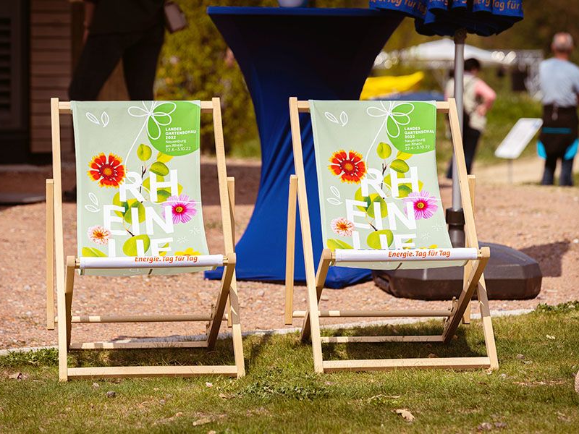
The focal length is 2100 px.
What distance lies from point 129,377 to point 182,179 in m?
1.13

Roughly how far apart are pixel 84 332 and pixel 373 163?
1.72 metres

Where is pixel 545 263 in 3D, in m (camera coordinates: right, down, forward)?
(1.57, 0.29, 12.91)

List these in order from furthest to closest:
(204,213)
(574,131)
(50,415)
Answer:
(574,131) > (204,213) > (50,415)

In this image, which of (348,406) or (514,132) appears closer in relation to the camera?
(348,406)

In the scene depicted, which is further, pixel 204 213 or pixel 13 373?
pixel 204 213

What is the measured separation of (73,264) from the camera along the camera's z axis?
7.79 metres

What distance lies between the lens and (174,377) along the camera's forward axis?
8.09m

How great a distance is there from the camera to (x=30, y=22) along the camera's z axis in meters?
22.3

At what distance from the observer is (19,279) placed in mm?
11714

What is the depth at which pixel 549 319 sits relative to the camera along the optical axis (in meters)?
9.93

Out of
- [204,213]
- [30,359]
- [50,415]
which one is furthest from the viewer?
[204,213]

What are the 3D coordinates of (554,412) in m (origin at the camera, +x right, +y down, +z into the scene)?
(0.88, 0.65, 6.99)

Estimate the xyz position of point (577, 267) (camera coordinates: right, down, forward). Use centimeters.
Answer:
(173, 30, 1264)

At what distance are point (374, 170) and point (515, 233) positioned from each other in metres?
5.83

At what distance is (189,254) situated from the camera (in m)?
8.16

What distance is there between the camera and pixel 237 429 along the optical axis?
21.9ft

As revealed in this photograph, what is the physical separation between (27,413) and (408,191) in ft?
8.00

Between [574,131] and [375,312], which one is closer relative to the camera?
[375,312]

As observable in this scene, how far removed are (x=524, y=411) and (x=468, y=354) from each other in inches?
74.0

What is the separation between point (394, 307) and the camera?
1077 cm

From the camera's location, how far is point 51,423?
22.7ft

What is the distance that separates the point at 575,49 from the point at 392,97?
36.3 metres
